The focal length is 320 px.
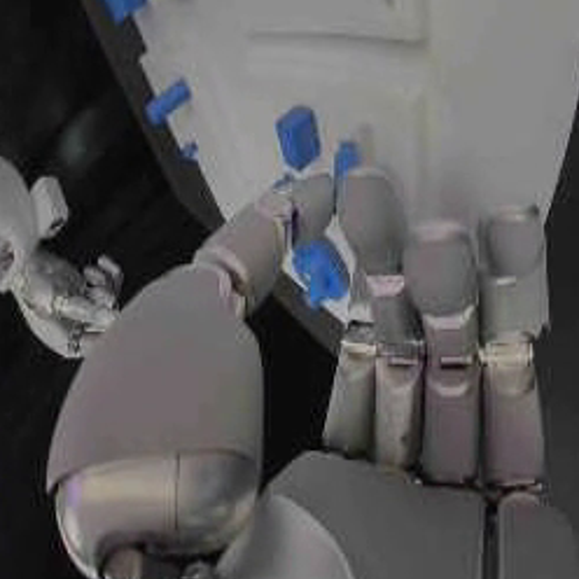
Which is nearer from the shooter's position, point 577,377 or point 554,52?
point 554,52

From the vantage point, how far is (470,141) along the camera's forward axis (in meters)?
0.100

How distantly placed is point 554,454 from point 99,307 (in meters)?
0.414

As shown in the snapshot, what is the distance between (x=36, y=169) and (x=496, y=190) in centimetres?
126.8

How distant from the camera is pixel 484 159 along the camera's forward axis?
0.327ft

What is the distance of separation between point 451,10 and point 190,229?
113.4cm

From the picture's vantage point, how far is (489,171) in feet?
0.330

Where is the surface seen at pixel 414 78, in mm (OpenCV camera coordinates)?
(46, -63, 103)

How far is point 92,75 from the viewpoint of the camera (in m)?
0.847

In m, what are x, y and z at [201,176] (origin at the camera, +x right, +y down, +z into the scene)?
(-0.131, -0.133, 0.452)

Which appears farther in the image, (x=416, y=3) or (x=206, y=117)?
(x=206, y=117)

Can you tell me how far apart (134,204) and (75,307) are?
1177 millimetres

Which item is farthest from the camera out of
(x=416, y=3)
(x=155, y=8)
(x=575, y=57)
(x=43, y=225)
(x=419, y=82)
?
(x=43, y=225)

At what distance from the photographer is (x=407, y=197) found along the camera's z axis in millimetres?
132

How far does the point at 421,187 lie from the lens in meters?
0.129

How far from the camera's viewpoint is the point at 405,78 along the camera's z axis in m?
0.105

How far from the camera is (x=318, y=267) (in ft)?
0.787

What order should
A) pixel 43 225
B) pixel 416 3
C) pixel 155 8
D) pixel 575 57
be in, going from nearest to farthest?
1. pixel 575 57
2. pixel 416 3
3. pixel 155 8
4. pixel 43 225

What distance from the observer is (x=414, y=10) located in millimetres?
80

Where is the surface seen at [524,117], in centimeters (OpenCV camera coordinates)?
(7.5, -4.4, 7.9)

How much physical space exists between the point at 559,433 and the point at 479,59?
0.187 m

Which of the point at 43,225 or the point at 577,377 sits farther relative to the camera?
the point at 43,225

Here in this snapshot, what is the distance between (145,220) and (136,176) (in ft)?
0.524
